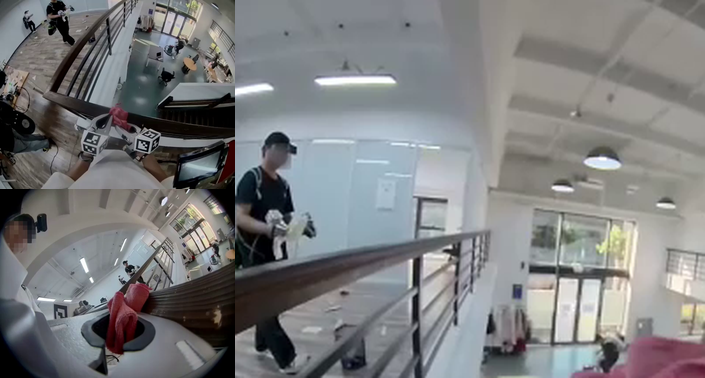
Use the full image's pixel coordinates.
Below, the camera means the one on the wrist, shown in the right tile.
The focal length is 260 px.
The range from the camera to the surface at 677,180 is 6.18 m.
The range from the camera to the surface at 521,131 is 6.43 m.
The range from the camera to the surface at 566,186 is 5.80 m.
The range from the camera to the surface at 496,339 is 6.77 m.
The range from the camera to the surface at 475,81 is 2.06 m.
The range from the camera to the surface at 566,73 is 4.03 m.
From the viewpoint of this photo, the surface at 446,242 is 2.04 m away.
